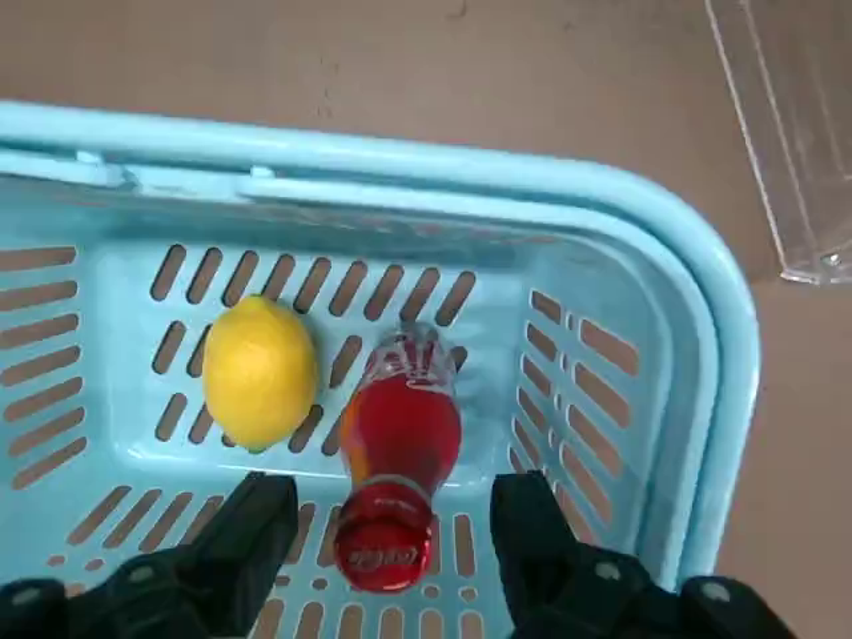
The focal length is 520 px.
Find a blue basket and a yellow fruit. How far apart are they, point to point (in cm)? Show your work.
Blue basket: at (692, 320), depth ≈ 14.0 cm
Yellow fruit: at (260, 370), depth ≈ 26.4 cm
Difference across the image ≈ 16.1 cm
Depth difference = 26.4 − 14.0 = 12.4 cm
Total distance = √(difference across the image² + depth difference²) = √(16.1² + 12.4²) = 20.3 cm
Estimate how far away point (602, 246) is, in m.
0.149
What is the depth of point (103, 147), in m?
0.127
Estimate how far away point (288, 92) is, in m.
0.289
